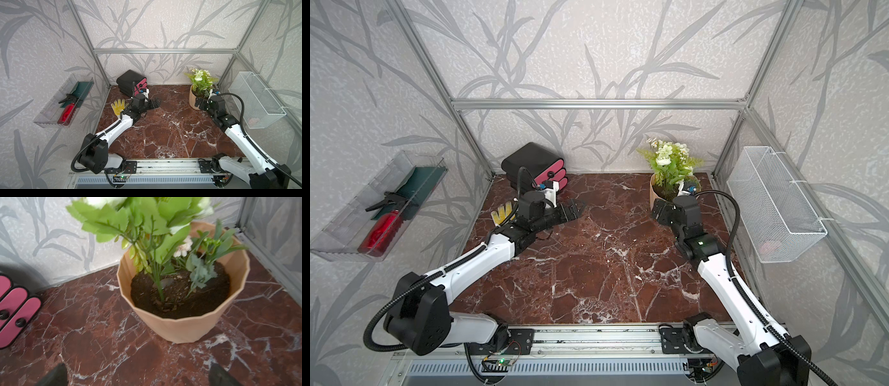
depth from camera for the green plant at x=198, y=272 23.0 centimetres
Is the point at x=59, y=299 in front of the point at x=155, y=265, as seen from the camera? nope
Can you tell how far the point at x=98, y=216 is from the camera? 14.2 centimetres
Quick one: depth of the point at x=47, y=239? 45.1 centimetres
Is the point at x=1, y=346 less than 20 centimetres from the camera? nope
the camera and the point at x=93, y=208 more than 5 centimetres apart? yep
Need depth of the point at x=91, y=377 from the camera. 34.1 centimetres
